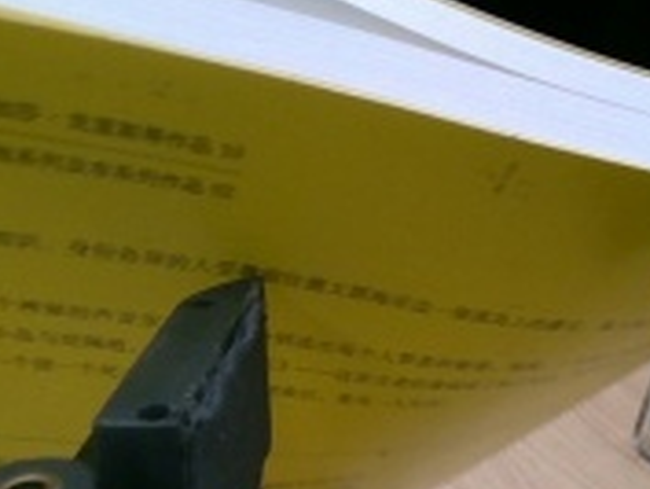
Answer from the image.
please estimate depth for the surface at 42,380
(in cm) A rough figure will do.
13 cm

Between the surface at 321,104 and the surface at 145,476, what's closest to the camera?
the surface at 145,476

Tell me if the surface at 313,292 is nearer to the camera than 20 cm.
yes

